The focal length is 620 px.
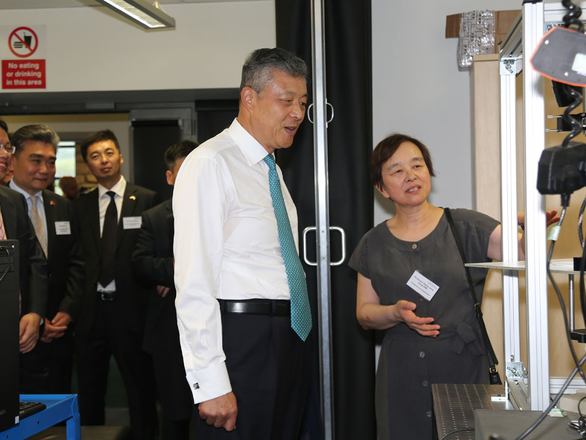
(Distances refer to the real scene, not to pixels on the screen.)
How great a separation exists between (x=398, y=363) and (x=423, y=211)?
0.57 metres

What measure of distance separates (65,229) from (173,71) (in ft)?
4.71

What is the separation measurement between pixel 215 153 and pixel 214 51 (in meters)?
2.86

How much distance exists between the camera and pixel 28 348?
286 centimetres

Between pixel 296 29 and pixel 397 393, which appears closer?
pixel 397 393

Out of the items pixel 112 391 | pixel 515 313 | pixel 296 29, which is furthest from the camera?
pixel 112 391

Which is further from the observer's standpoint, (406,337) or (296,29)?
(296,29)

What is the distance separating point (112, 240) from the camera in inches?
149

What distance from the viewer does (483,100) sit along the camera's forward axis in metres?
3.33

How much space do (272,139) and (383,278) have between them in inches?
29.1

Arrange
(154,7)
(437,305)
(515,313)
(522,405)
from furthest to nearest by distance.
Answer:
(154,7) > (437,305) > (515,313) > (522,405)

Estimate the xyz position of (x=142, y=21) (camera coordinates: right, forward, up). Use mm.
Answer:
(-945, 3862, 1248)

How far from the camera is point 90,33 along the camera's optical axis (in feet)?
14.5

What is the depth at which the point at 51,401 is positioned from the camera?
6.55ft

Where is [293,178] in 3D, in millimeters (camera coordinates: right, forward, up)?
(-1, 3172, 211)

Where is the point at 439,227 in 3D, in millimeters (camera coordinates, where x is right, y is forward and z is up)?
(535, 2279, -26)

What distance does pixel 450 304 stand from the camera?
2.18 metres

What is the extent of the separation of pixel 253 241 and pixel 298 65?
0.56 m

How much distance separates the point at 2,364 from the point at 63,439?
70cm

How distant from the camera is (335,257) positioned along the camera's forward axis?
322 cm

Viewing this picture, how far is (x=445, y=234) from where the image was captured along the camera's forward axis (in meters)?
2.26

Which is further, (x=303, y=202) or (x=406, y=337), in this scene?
(x=303, y=202)

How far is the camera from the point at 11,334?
169 centimetres
